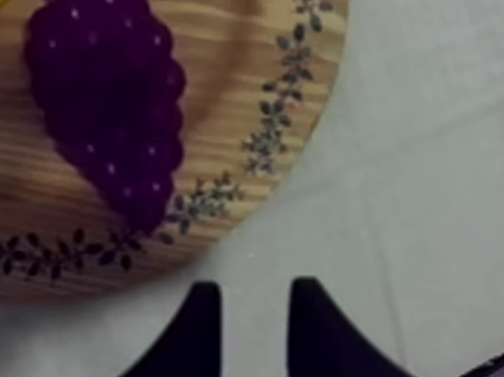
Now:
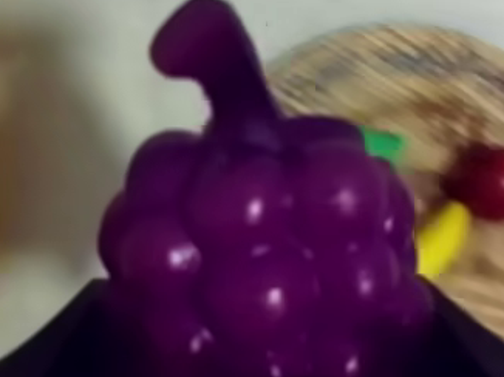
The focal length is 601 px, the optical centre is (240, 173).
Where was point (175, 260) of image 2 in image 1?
moved
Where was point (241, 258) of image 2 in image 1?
moved
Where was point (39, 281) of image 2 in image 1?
out of view
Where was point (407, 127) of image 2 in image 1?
out of view
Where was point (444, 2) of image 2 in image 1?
out of view
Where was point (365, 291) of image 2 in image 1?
moved
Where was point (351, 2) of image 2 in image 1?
out of view
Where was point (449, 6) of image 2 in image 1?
out of view
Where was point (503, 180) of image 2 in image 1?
out of view
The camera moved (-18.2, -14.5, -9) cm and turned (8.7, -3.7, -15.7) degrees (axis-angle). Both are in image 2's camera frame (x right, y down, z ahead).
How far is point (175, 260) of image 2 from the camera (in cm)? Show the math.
In image 1: it moved, so can't triangulate
Depth ≈ 10.4 cm
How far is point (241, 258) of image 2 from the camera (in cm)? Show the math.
In image 1: it moved, so can't triangulate
Depth ≈ 10.3 cm
